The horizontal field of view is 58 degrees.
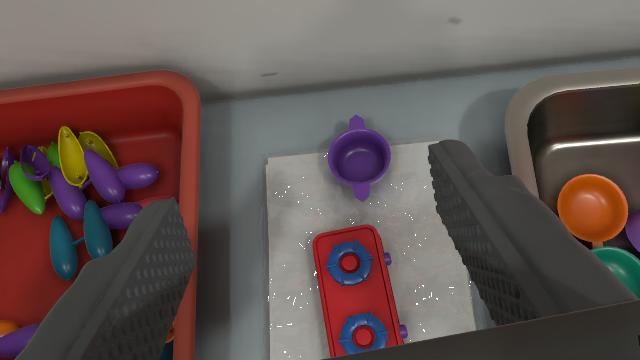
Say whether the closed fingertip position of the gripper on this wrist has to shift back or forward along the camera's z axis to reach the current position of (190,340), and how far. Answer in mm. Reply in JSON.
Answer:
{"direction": "forward", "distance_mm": 133}

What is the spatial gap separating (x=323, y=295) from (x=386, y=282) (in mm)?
38

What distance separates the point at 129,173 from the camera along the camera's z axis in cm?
40.0

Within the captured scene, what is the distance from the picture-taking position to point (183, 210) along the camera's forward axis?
1.142 ft

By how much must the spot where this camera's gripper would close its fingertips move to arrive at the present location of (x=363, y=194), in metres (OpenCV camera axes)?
(0.031, 0.001, 0.177)

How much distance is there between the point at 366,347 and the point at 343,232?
0.070 meters

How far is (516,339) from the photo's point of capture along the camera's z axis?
70 millimetres

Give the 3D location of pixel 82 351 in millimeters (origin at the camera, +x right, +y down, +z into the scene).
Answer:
(-45, 32, 110)

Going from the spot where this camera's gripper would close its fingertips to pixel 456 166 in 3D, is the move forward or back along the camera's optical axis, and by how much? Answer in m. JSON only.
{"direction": "back", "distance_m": 0.029}

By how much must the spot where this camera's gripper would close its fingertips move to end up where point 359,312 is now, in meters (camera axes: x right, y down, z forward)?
(0.027, 0.069, 0.154)

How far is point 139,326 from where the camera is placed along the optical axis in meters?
0.137

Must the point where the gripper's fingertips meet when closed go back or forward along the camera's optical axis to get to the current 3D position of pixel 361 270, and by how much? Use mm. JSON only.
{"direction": "forward", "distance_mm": 160}

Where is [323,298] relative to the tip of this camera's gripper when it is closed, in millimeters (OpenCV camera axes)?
(6, 62, 158)

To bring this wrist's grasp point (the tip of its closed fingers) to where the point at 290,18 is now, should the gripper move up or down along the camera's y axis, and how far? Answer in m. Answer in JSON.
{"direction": "up", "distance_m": 0.108}

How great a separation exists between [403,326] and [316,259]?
64mm

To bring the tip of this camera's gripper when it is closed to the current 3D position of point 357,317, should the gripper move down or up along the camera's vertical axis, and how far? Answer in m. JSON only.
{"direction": "down", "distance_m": 0.071}

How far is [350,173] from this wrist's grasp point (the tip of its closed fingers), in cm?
20.4

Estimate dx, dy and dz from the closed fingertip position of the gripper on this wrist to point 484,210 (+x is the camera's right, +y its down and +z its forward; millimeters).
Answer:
(40, -1, -57)

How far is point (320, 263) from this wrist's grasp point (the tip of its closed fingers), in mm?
173

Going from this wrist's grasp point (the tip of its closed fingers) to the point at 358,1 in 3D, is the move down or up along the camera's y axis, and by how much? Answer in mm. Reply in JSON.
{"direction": "up", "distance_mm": 115}
